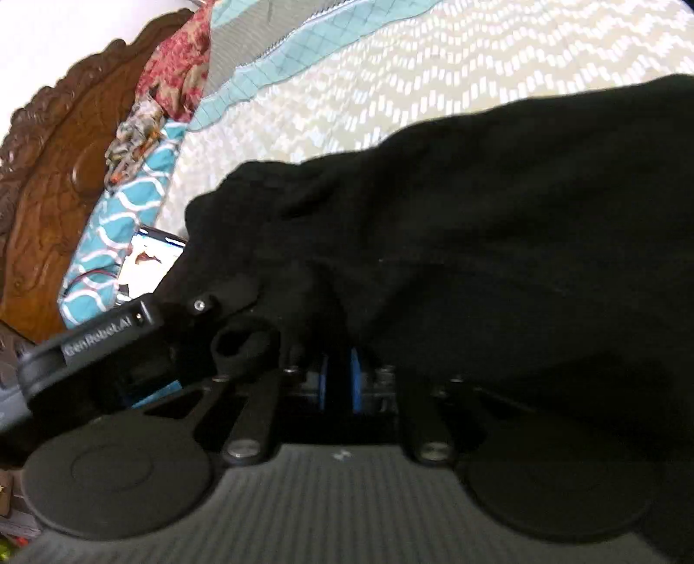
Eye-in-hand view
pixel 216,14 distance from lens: 59.2 cm
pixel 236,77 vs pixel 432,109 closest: pixel 432,109
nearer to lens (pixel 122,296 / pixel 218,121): pixel 122,296
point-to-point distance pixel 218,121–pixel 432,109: 54.0 cm
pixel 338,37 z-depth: 37.8 cm
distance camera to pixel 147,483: 4.1 cm
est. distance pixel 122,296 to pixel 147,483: 33.8 cm
